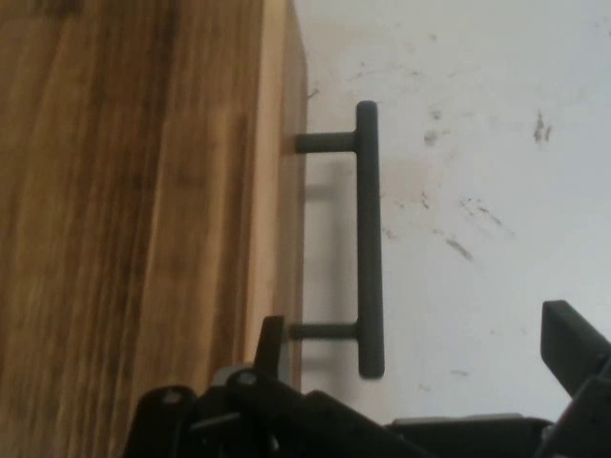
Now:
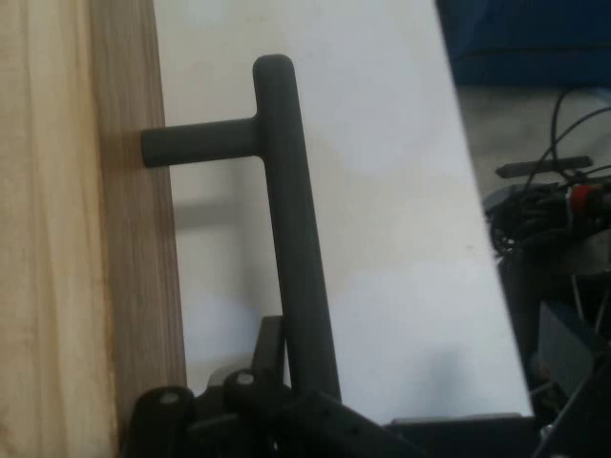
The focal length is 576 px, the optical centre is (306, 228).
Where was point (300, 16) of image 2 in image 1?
out of view
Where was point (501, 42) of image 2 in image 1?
out of view
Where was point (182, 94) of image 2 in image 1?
[575, 102]
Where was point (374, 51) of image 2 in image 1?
out of view
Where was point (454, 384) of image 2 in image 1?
out of view
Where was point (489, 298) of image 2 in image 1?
out of view
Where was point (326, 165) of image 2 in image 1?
out of view
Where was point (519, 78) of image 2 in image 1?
out of view
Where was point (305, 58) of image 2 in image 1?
out of view
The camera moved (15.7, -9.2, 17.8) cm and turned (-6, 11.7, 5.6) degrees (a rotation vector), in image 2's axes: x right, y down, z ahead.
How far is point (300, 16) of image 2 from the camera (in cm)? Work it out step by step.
In image 1: out of view, so can't triangulate
Estimated depth ≈ 29.2 cm
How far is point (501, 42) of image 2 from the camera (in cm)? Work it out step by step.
In image 1: out of view, so can't triangulate
Estimated depth ≈ 88.4 cm
